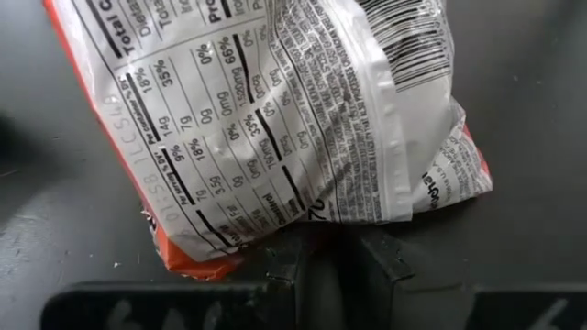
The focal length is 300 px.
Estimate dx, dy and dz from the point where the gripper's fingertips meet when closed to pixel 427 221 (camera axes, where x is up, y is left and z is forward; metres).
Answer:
(-0.002, -0.041, 0.006)

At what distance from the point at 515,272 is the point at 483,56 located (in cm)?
11.9

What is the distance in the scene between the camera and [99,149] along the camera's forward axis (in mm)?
148

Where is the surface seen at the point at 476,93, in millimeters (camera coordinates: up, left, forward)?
(38, -92, 150)

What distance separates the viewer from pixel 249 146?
3.08 inches

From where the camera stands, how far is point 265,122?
0.257ft

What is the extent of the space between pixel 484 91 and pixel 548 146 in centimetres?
3.9

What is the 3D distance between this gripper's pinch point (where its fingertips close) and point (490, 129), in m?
0.09

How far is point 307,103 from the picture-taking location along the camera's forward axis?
79 millimetres

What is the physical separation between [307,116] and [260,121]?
1.3cm

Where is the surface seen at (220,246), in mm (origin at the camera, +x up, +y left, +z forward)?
(-24, 23, 89)

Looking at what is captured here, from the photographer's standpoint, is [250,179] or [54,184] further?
[54,184]

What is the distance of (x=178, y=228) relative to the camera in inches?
3.24

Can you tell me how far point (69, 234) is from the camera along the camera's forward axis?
0.405ft

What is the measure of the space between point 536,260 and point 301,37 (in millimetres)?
111

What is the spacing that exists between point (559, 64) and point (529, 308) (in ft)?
0.59

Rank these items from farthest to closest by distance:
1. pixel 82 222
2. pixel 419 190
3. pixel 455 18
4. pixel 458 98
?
1. pixel 455 18
2. pixel 458 98
3. pixel 82 222
4. pixel 419 190

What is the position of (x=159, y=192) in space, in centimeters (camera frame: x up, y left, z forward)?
(-0.6, 3.6, 7.8)

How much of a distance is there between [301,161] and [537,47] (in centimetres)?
17.0

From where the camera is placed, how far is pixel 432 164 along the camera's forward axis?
0.10 metres

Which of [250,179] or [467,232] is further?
[467,232]

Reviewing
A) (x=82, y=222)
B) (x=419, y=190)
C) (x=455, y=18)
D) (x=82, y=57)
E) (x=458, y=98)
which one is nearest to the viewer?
(x=82, y=57)

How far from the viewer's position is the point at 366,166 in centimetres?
8.4

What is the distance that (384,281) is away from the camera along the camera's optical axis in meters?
0.06

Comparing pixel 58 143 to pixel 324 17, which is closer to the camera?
pixel 324 17

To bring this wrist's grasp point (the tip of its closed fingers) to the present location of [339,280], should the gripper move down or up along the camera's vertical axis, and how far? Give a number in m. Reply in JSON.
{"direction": "down", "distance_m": 0.021}

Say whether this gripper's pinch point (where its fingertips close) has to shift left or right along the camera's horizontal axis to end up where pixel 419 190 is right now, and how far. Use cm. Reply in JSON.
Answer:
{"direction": "right", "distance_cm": 3.0}
